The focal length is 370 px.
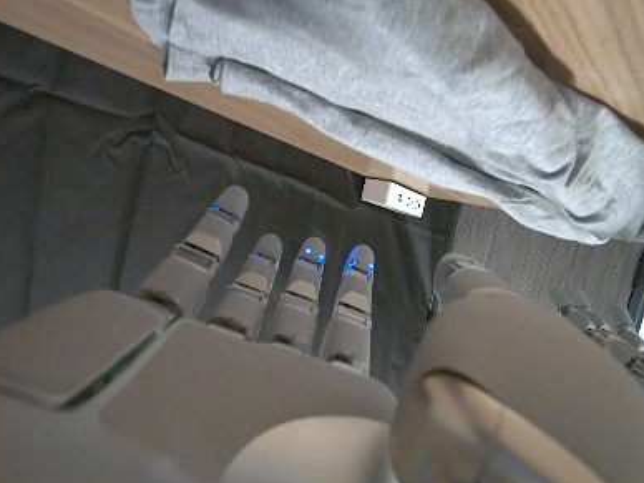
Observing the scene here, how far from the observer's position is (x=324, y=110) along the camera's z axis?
315 millimetres

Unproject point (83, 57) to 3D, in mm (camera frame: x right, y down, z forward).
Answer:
(-275, -196, 427)

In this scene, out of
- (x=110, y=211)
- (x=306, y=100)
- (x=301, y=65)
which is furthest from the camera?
(x=110, y=211)

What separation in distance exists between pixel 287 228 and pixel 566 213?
44.5 cm

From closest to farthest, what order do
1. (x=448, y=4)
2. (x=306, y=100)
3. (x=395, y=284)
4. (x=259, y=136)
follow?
1. (x=448, y=4)
2. (x=306, y=100)
3. (x=259, y=136)
4. (x=395, y=284)

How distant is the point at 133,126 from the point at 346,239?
43.8 centimetres

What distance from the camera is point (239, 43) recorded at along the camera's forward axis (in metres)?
0.235

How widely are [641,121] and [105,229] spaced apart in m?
0.535

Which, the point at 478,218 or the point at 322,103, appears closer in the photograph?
the point at 322,103

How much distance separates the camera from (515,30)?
17.8cm

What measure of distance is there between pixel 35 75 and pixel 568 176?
0.512 meters

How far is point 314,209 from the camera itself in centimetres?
70.1

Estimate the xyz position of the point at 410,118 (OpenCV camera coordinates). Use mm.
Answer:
(68, -87, 287)

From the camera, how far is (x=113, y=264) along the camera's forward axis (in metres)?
0.481

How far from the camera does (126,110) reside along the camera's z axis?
46.5cm

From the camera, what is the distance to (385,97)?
0.253 metres

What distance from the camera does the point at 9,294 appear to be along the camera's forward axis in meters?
0.414

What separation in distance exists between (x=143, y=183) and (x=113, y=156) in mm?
45

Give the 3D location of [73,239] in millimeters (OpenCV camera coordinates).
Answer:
(-305, -2, 448)

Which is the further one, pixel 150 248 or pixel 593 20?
pixel 150 248

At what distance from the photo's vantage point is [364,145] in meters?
0.339

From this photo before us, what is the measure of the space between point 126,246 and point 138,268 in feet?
0.104

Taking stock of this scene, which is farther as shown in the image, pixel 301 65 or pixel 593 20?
pixel 301 65
